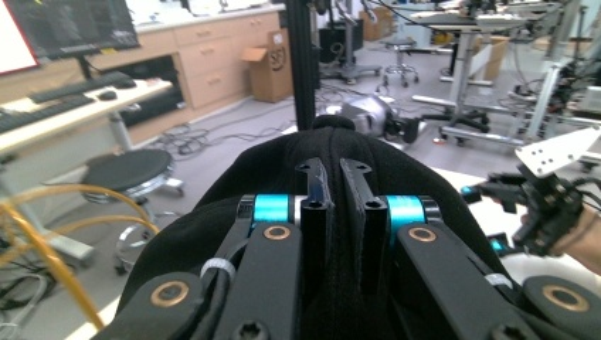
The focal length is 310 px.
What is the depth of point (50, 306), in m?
1.20
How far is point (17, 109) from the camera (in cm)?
125.9
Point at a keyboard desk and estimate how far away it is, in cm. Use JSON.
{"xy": [72, 106], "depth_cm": 127.2}
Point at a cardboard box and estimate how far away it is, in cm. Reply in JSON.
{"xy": [271, 72], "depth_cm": 297.0}
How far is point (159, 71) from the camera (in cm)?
248.8
